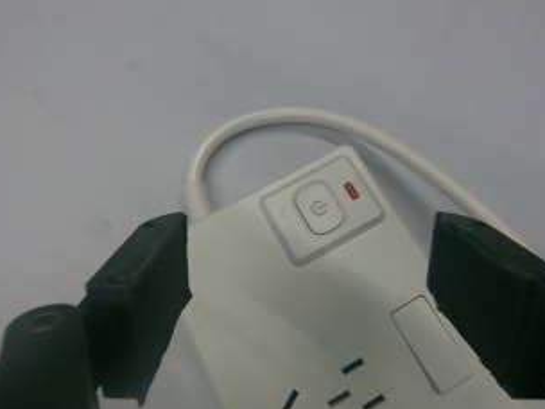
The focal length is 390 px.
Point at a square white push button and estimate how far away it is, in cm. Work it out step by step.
Pixel: (318, 205)
Endpoints: (306, 187), (332, 230)
Span in the image = √((332 − 306)² + (230 − 187)²) = 50 px
Real span ≈ 1.8 cm
Depth = focal length × real span ÷ span in the image = 390 × 1.8 ÷ 50 = 14.0 cm
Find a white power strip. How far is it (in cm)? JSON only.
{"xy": [334, 354], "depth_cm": 12.7}
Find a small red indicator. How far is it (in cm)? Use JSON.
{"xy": [348, 185], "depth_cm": 14.1}
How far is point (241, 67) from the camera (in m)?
0.19
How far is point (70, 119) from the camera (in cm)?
18.4
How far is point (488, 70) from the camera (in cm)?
18.3
